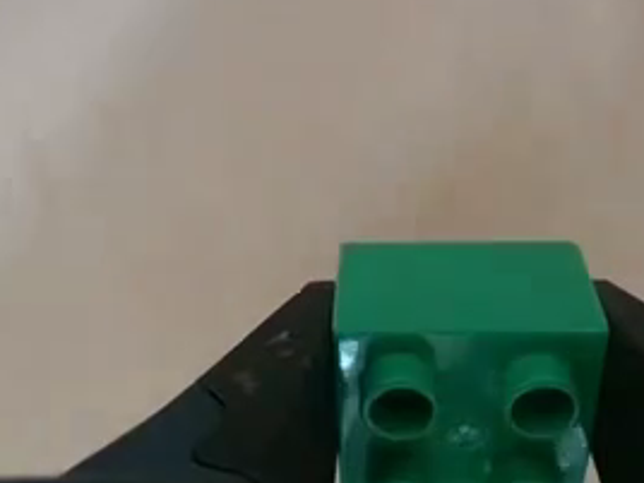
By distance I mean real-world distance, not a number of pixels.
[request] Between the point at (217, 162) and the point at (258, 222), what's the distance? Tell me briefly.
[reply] 1.7 centimeters or so.
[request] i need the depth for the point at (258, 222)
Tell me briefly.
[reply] Looks like 18.0 centimeters.
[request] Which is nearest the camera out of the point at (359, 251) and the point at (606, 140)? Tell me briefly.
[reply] Should be the point at (359, 251).
